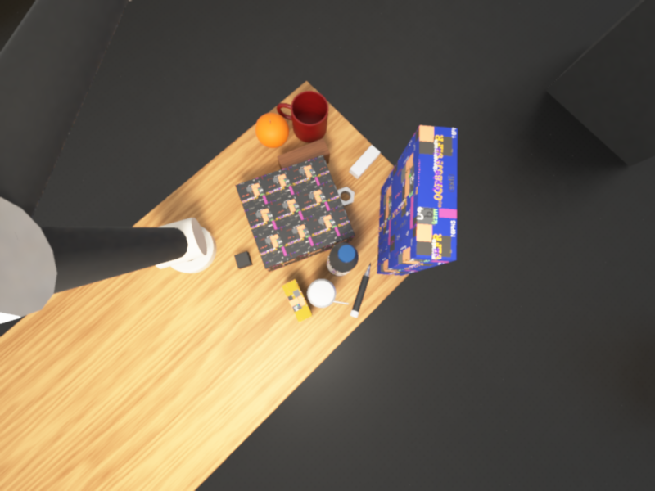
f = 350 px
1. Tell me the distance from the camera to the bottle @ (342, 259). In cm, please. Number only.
61.5
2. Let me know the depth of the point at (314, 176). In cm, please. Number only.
73.3
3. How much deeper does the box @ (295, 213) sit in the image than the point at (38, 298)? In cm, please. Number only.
48.5
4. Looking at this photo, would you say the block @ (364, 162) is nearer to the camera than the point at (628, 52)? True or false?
True.
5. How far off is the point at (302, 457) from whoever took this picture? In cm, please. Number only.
150.9
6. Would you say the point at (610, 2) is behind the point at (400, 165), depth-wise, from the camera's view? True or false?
True.
